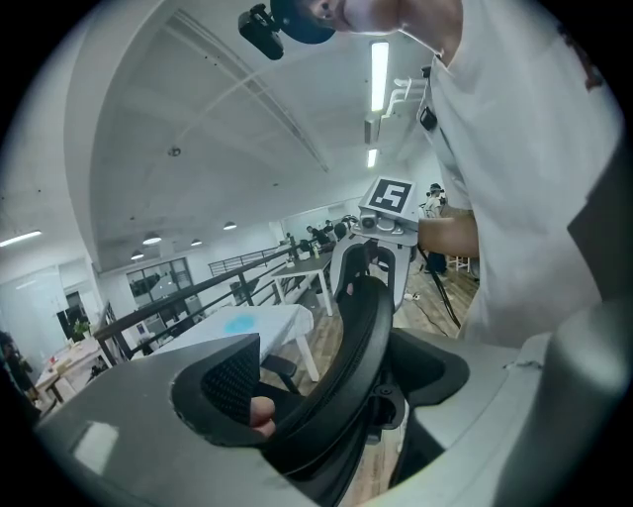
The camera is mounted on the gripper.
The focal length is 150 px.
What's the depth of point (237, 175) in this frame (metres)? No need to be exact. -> The camera is 4.03 metres from point (237, 175).
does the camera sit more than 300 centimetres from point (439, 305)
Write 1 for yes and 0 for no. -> 0
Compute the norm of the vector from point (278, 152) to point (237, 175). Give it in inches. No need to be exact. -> About 60 inches.
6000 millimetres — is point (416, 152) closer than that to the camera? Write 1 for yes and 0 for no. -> 1
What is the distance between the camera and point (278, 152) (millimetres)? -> Maybe 3576 millimetres.
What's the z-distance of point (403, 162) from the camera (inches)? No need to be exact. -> Point (403, 162) sits about 183 inches away.
